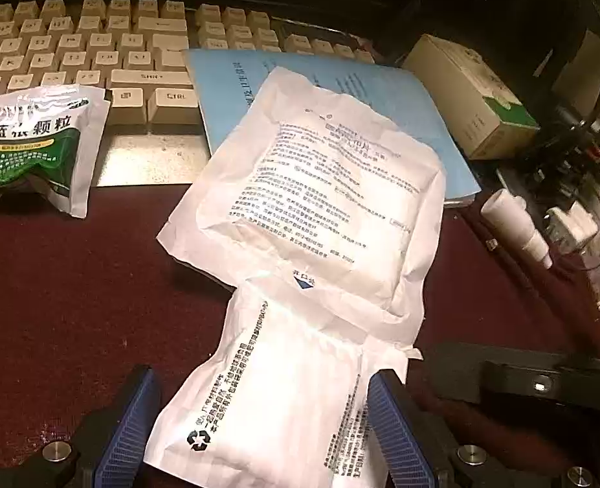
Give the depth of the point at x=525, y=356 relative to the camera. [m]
0.128 m
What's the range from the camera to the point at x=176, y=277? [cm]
15.1 cm
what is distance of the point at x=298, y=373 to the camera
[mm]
122 mm
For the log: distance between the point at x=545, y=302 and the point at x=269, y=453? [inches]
8.2 in
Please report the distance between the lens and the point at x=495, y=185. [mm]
269 mm
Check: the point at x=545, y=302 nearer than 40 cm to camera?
yes
